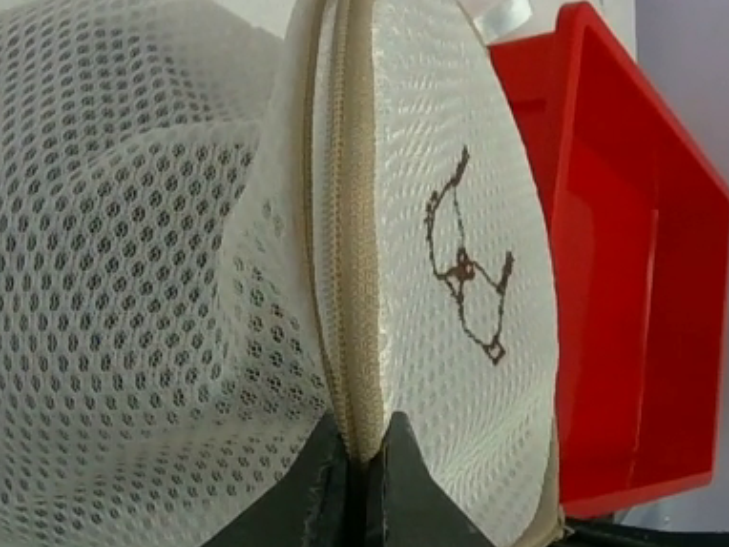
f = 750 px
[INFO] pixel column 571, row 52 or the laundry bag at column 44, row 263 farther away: Pixel column 571, row 52
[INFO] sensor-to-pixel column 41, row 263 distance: 17.5 centimetres
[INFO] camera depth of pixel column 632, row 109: 51.8 centimetres
